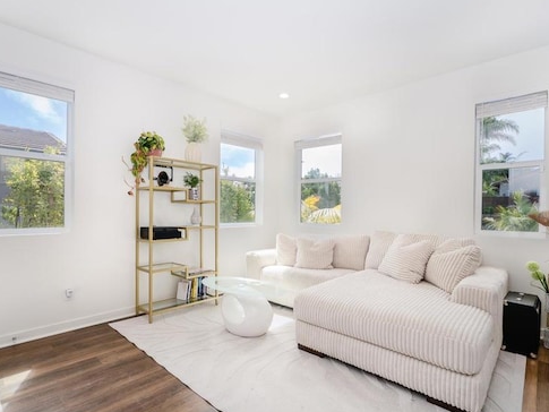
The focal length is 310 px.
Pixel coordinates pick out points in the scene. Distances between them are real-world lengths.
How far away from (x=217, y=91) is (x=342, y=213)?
7.37ft

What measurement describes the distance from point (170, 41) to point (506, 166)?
336 centimetres

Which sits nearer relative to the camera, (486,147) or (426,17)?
(426,17)

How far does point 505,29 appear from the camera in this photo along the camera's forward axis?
2.61 meters

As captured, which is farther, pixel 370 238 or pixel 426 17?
pixel 370 238

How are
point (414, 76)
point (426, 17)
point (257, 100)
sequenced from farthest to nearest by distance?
point (257, 100) → point (414, 76) → point (426, 17)

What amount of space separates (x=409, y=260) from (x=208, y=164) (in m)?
2.34

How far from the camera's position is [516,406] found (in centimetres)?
180

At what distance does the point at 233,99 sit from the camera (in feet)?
13.6

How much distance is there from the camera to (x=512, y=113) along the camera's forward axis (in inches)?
122

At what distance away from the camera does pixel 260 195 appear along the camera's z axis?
4704 mm

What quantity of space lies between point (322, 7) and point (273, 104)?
2099 mm

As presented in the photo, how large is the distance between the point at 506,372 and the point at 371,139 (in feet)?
8.89

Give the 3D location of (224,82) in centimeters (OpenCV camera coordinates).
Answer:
(-58, -142, 361)

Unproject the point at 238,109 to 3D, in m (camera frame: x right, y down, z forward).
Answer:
(-0.51, -1.34, 4.36)

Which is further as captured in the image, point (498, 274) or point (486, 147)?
point (486, 147)

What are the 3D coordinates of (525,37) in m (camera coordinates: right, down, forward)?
(2.12, -1.42, 2.74)

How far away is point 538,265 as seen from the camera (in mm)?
2811

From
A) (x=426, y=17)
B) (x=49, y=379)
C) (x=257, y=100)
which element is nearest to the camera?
(x=49, y=379)

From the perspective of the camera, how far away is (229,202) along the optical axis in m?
4.37

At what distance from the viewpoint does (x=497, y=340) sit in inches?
88.6

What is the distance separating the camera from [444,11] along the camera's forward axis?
92.6 inches

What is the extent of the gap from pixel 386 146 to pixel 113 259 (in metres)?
3.34
